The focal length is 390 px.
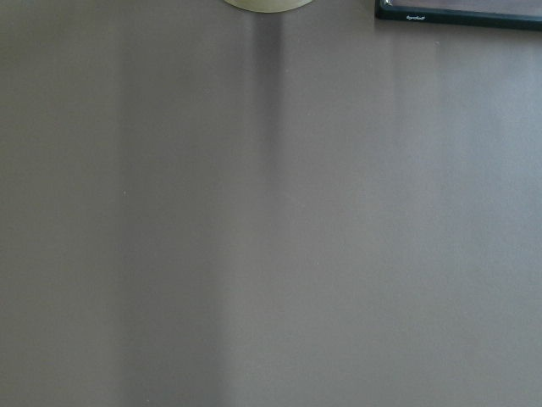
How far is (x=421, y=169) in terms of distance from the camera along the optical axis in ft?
1.121

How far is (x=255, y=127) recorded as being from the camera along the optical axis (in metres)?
0.340

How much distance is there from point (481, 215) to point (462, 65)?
0.133 metres

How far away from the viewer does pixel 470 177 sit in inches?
13.47

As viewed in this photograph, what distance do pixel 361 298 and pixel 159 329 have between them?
0.175 metres

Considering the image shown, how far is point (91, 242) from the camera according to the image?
1.101 ft

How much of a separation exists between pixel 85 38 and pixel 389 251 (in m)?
0.321

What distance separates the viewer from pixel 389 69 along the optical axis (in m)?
0.343

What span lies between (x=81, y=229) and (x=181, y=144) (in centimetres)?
11.2

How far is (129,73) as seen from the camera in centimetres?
33.9

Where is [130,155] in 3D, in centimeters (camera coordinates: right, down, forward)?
(-12.2, -4.0, 33.8)

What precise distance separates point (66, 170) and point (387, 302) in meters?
0.299

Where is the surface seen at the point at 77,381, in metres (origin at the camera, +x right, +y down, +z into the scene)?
(-0.166, 0.153, 0.333)

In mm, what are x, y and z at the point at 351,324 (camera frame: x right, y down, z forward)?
(69, 105, 338)

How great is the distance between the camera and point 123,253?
1.101 feet

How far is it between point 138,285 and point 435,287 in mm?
256

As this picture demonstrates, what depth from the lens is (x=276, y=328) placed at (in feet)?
1.103

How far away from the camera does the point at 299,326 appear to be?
1.105 feet
